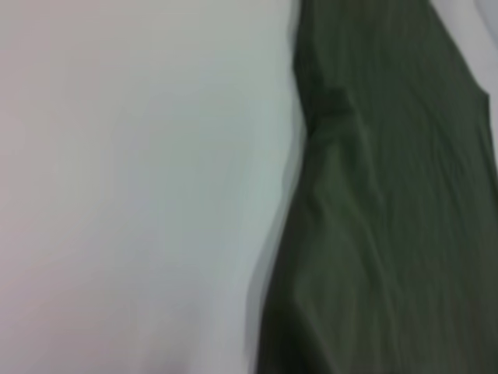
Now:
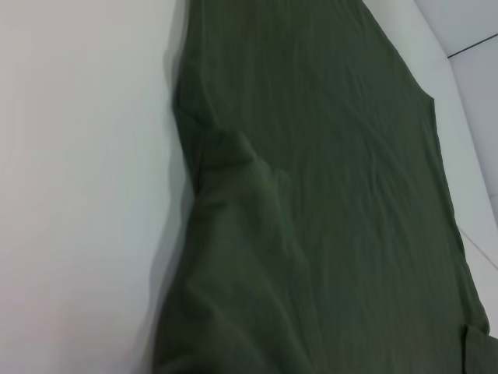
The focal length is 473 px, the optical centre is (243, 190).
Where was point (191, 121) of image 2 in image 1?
[307, 79]
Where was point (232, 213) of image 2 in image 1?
[337, 147]
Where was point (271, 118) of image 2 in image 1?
[359, 87]
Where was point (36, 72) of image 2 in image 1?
[219, 31]
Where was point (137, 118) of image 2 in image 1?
[273, 72]
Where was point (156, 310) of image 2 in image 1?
[288, 204]
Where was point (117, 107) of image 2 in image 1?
[262, 63]
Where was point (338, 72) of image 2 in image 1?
[409, 58]
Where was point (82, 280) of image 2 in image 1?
[249, 172]
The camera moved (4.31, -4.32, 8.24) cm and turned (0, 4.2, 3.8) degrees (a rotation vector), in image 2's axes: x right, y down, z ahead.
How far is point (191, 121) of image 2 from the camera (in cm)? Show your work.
In image 1: (307, 79)
Lens distortion: small
Without the rotation = (307, 79) rotated by (0, -4.2, -3.8) degrees = (265, 77)
Shift in x = 265 - 191 = 74 px
Pixels from centre = 265 - 243 = 22 px
Depth = (focal length × move right - pixels from centre × move ahead) / shift = (473 × 4.31 - 22 × 8.24) / 74 = (2038.63 - 181.28) / 74 = 1857.35 / 74 = 25.1 cm
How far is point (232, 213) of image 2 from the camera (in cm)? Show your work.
In image 1: (337, 147)
Lens distortion: small
Without the rotation = (337, 147) rotated by (0, -4.2, -3.8) degrees = (298, 143)
Shift in y = 143 - 213 = -70 px
Pixels from centre = 143 - 190 = -47 px
Depth = (focal length × move down - pixels from centre × move ahead) / shift = (473 × (-4.32) - (-47) × 8.24) / (-70) = (-2043.36 - (-387.28)) / (-70) = -1656.08 / (-70) = 23.7 cm
